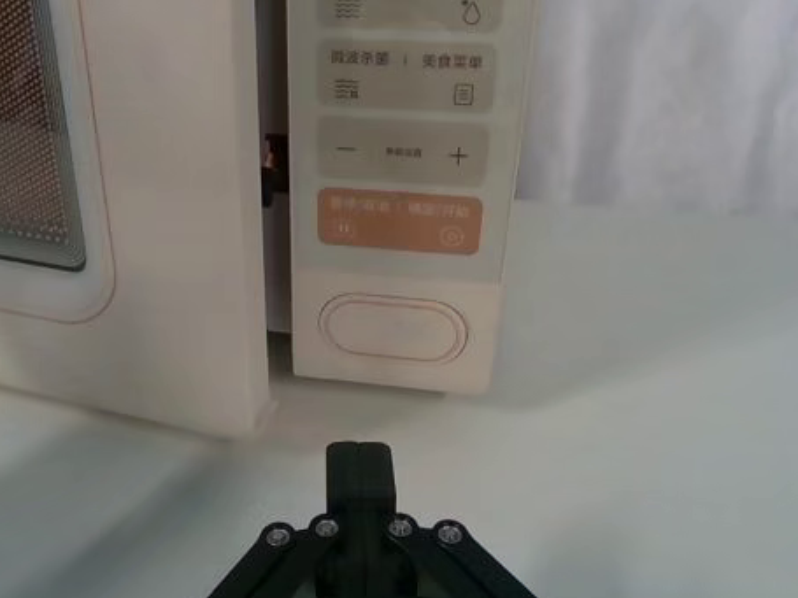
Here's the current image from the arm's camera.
Query: Camera-to-control panel range?
a) 14.2 cm
b) 22.4 cm
c) 9.0 cm
Result: b
Query: Give me the longest visible dimension of the button.
a) 11.6 cm
b) 5.7 cm
Result: b
Query: Along its longest axis, how long is the orange key?
a) 5.8 cm
b) 3.9 cm
Result: a
